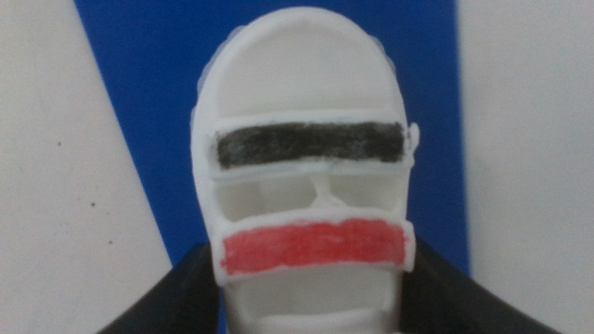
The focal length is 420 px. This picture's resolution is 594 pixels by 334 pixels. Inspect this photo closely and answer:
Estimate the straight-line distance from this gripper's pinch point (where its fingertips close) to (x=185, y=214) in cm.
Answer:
4.6

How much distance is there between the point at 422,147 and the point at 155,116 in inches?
3.41

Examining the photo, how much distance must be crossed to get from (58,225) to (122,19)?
0.066 m

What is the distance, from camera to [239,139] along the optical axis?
0.311 ft

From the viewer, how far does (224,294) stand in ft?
0.329

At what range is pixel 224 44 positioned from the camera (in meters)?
0.118

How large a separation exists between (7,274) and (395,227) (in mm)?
122

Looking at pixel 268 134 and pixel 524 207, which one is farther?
pixel 524 207

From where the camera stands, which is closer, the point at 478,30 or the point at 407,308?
the point at 407,308

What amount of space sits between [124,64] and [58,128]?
2.7 centimetres

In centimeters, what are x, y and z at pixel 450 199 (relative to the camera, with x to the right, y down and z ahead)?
(5.6, 1.2, 15.3)

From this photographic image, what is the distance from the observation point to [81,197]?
0.129 metres

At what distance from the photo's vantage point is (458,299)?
84 millimetres

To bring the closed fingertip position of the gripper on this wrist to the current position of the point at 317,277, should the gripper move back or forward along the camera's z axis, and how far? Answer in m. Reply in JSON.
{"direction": "back", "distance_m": 0.023}

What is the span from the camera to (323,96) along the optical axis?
0.102m

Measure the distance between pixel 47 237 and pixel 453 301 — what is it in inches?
4.68

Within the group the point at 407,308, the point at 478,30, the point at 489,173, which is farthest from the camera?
the point at 489,173

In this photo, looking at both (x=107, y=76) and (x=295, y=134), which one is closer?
(x=295, y=134)

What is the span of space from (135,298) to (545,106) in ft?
0.507

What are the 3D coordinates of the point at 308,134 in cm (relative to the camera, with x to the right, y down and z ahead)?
(0.3, -0.7, 9.5)

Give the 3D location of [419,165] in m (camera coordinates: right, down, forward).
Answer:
(0.042, -0.001, 0.145)

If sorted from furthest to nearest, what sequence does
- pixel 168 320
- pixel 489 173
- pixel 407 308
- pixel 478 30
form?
pixel 489 173 → pixel 478 30 → pixel 407 308 → pixel 168 320

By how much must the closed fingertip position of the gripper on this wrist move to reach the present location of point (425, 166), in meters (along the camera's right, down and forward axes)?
(0.041, -0.031, 0.026)

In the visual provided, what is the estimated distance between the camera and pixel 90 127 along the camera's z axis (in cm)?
12.2

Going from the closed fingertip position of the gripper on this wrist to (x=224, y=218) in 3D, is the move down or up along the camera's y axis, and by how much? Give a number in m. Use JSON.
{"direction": "up", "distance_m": 0.019}

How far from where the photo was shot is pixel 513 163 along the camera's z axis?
15.2 centimetres

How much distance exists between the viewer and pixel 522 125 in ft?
0.481
